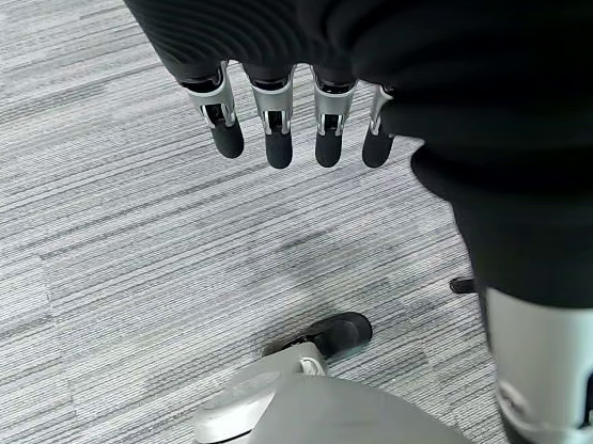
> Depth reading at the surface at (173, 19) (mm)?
69 mm
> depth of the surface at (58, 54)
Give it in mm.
630 mm
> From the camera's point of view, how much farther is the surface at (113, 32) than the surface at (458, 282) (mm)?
96 mm
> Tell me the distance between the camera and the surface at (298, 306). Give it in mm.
541 mm
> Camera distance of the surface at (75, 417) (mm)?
503 mm
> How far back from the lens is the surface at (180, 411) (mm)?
506 mm
